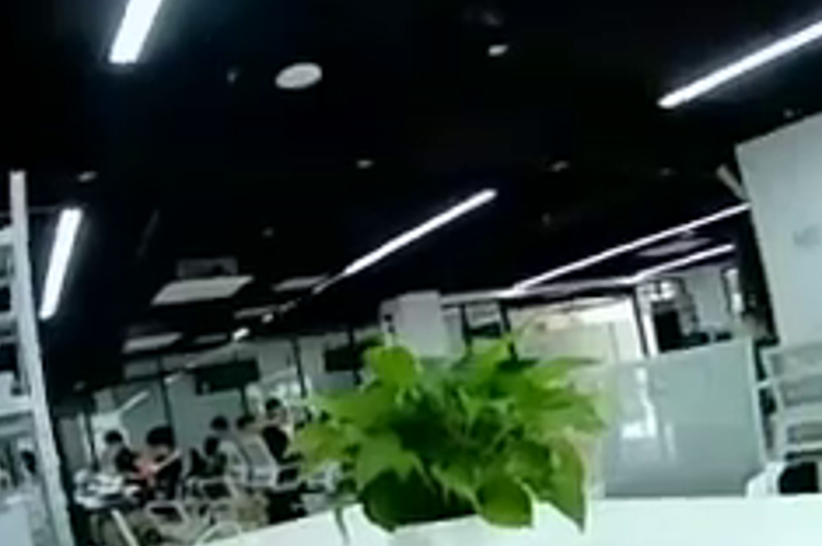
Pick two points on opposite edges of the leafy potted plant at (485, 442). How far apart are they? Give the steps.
Real span: about 30.7 cm
Endpoints: (380, 527), (587, 360)
Span in pixels = sqrt((587 - 380)^2 + (527 - 360)^2) = 266 px
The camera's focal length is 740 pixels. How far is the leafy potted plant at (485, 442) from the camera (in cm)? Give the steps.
Distance = focal length * real span / span in pixels = 740 * 30.7 / 266 = 85.4 cm
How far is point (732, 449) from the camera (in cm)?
179.3
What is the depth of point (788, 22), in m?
3.316
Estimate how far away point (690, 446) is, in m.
1.892
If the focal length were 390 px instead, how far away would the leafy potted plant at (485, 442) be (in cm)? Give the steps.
Distance = focal length * real span / span in pixels = 390 * 30.7 / 266 = 45.0 cm
